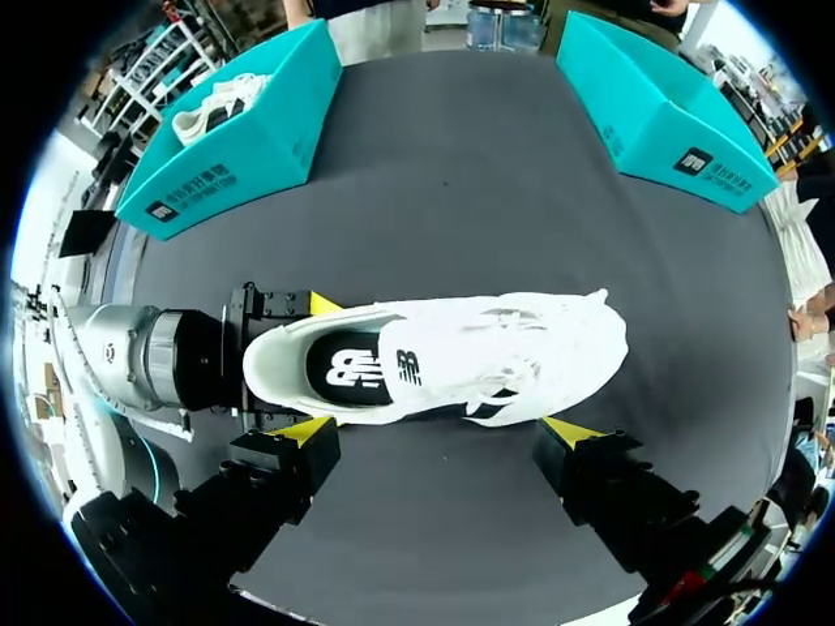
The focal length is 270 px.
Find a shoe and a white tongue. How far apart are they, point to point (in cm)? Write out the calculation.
Shoe: at (512, 357), depth ≈ 16.0 cm
White tongue: at (427, 359), depth ≈ 15.8 cm
Offset across the image ≈ 5.1 cm
Depth offset = 16.0 - 15.8 = 0.2 cm
Distance = sqrt(offset across the image^2 + depth offset^2) = sqrt(5.1^2 + 0.2^2) = 5.1 cm
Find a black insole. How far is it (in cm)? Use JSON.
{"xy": [343, 364], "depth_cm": 20.9}
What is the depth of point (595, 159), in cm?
26.9
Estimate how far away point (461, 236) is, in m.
0.262
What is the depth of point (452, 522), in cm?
22.1
